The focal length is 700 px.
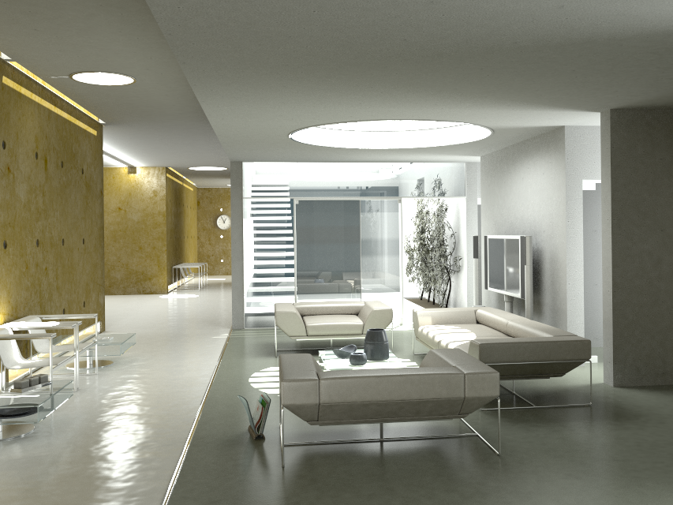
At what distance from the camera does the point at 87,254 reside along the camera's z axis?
10.3 m

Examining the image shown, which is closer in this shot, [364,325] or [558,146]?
[558,146]

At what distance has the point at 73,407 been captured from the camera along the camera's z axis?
20.8 feet

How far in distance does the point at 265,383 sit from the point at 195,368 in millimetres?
1237

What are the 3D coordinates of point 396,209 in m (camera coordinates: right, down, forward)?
(0.99, -0.71, 11.54)

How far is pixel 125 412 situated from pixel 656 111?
5.70m

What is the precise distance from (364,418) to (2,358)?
11.5 ft

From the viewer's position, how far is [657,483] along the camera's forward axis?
4.18 m

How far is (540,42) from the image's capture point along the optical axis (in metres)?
4.29

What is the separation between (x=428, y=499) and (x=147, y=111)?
768 cm

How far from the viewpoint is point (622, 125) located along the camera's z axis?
6.69 metres

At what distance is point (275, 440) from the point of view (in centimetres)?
522

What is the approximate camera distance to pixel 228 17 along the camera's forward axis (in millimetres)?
3783

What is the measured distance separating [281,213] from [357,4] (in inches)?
312

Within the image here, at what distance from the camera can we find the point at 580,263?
777 centimetres

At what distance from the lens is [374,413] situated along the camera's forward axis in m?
4.76

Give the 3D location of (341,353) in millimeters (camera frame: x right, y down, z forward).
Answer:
(51, 1043, 7297)

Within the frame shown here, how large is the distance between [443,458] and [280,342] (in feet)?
17.8

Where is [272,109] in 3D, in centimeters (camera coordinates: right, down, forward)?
(-60, -135, 659)

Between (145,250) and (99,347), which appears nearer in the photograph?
(99,347)

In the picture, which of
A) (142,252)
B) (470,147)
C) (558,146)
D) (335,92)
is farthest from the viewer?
(142,252)

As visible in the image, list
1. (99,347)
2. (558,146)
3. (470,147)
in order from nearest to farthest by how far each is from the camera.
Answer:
(558,146), (99,347), (470,147)
